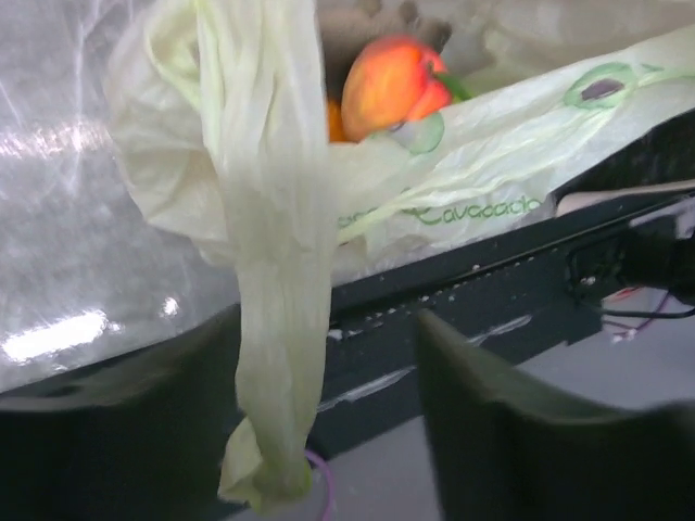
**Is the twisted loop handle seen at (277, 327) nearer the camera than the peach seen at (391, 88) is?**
yep

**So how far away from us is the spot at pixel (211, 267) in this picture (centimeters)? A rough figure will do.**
Around 33 cm.

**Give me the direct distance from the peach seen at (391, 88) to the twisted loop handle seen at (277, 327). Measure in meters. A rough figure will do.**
Roughly 0.18 m.

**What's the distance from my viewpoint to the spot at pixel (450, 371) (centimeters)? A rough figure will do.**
10 cm.

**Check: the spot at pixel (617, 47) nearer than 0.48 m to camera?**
yep

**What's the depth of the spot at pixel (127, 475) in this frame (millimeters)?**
Approximately 72 mm.

